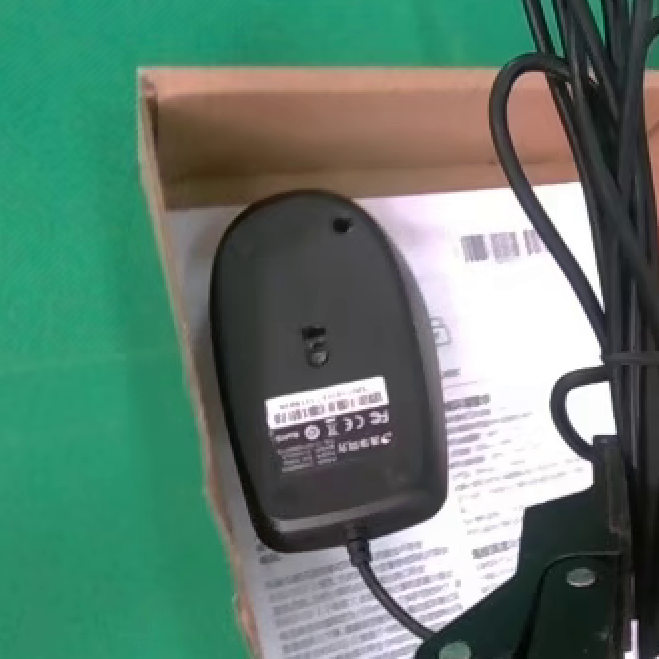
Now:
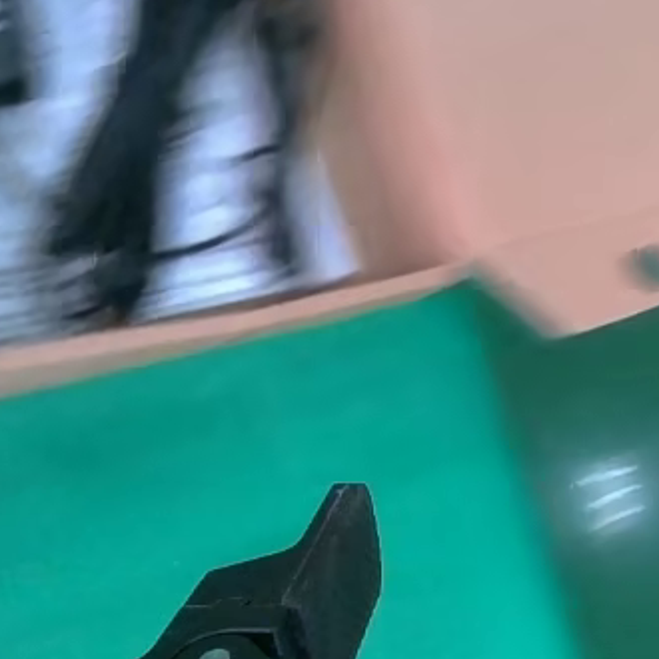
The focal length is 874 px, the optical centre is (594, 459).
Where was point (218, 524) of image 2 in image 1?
out of view
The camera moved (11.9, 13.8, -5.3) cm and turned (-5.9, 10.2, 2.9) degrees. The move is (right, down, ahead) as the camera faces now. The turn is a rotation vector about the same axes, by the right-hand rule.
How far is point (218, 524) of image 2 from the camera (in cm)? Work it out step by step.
Same point in image 1: out of view, so can't triangulate
Estimated depth ≈ 36.1 cm
